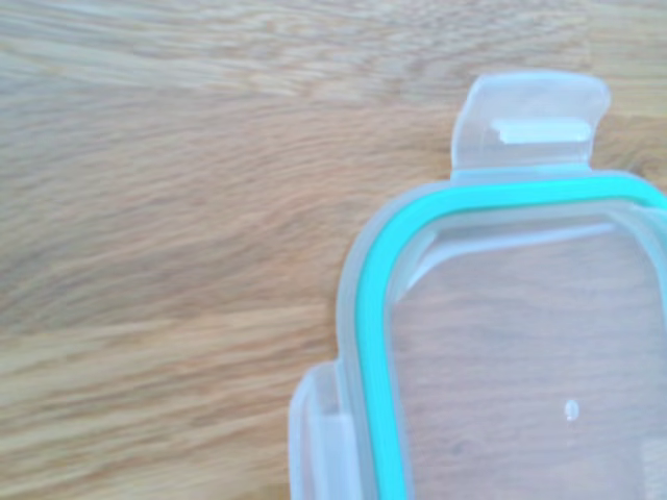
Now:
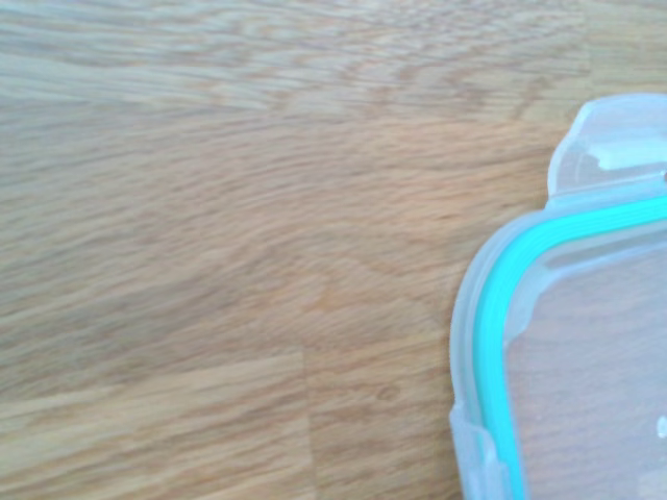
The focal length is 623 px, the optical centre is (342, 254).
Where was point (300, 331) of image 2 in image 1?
[324, 284]
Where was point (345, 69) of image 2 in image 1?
[362, 62]
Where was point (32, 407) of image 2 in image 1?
[106, 333]
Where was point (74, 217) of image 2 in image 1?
[140, 181]
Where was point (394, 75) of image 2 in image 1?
[406, 68]
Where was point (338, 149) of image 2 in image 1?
[357, 130]
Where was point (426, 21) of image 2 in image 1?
[435, 21]
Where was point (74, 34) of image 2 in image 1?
[140, 32]
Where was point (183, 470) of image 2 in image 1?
[227, 393]
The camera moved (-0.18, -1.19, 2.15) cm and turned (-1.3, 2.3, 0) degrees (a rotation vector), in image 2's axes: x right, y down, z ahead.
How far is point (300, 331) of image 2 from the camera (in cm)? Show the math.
Match in image 1: (324, 284)
Lens distortion: small
With the camera's turn undone = (324, 284) rotated by (1.3, -2.3, 0) degrees = (299, 270)
Shift in y = 270 - 331 = -61 px
Pixels from centre = 270 - 254 = 16 px
Depth = (focal length * move down - pixels from centre * move ahead) / shift = (623 * (-1.19) - 16 * 2.15) / (-61) = (-741.37 - 34.4) / (-61) = -775.77 / (-61) = 12.7 cm
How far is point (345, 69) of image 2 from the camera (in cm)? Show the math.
Match in image 1: (362, 62)
Lens distortion: small
With the camera's turn undone = (362, 62) rotated by (1.3, -2.3, 0) degrees = (337, 47)
Shift in y = 47 - 69 = -22 px
Pixels from centre = 47 - 254 = -207 px
Depth = (focal length * move down - pixels from centre * move ahead) / shift = (623 * (-1.19) - (-207) * 2.15) / (-22) = (-741.37 - (-445.05)) / (-22) = -296.32 / (-22) = 13.5 cm
